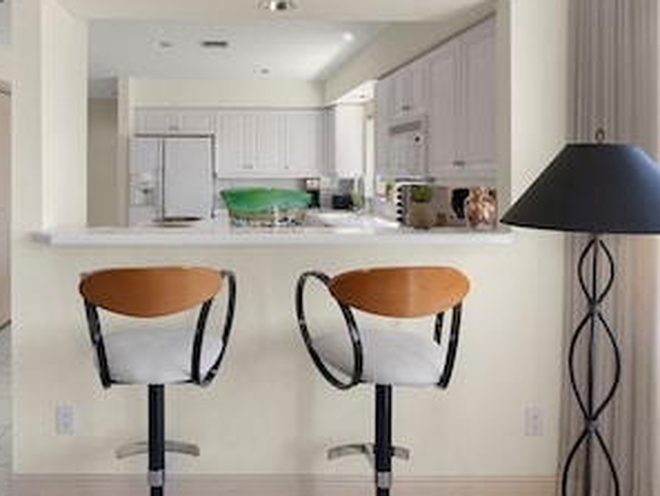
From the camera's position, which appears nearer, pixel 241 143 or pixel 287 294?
pixel 287 294

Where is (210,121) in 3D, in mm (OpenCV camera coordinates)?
(-1486, -1550, 6475)

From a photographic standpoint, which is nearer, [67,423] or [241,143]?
[67,423]

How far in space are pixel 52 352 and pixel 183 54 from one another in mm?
3573

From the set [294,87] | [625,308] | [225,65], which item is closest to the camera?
[625,308]

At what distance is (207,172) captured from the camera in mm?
6499

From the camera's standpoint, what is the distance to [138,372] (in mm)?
1799

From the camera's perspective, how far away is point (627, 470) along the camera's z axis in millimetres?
2328

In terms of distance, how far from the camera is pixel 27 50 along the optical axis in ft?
6.72

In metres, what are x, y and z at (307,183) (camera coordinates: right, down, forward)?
(-0.33, -0.83, 6.88)

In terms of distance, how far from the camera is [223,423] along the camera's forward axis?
241cm

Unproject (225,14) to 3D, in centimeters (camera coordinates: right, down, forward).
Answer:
(-51, -113, 254)

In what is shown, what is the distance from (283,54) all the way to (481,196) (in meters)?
3.16

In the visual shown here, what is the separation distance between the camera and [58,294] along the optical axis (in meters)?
2.19

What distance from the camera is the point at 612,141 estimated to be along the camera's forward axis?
7.29 feet

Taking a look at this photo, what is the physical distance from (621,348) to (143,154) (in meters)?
5.36

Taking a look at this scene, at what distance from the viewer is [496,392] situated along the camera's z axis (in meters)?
2.59

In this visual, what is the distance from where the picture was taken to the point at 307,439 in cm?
248

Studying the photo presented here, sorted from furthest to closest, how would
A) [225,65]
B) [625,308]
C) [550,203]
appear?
[225,65] > [625,308] > [550,203]

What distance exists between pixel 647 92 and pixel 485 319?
1.04 metres

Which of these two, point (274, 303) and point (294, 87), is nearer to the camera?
point (274, 303)

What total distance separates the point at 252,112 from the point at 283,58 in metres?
1.37

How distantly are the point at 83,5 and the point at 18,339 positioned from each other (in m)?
1.47
